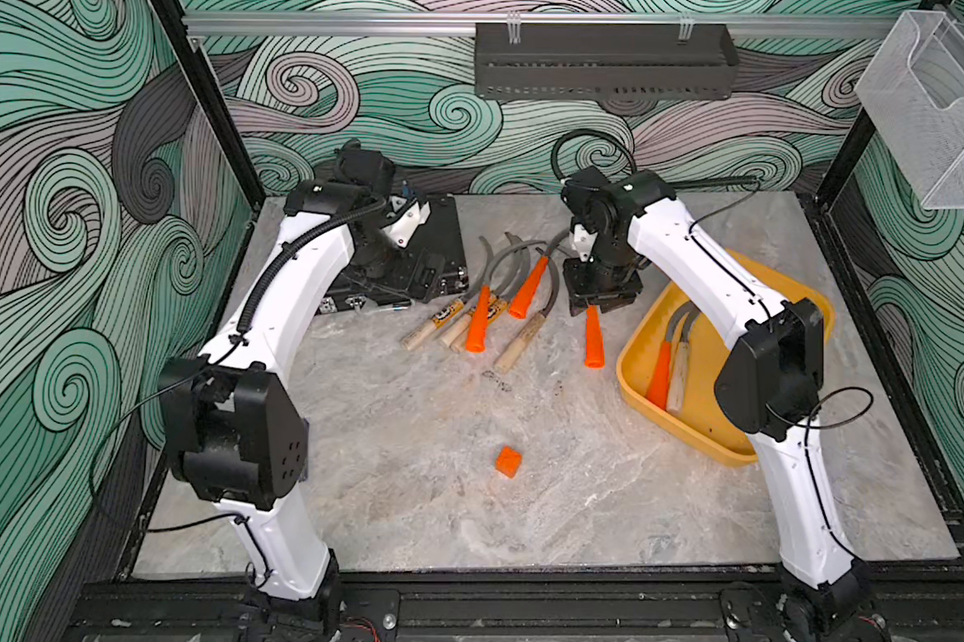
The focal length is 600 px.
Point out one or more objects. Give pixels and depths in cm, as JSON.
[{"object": "small orange block", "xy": [508, 461], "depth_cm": 86.4}]
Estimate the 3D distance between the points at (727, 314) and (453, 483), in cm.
49.3
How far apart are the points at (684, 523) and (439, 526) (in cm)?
34.1
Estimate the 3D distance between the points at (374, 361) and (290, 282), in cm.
49.0
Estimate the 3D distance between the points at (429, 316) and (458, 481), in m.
0.29
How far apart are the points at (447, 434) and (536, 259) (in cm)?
37.1
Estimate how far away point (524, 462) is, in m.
0.89
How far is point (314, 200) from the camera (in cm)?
61.0
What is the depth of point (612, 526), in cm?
82.8
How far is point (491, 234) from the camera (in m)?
1.18
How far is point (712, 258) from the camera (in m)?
0.62
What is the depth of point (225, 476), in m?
0.49
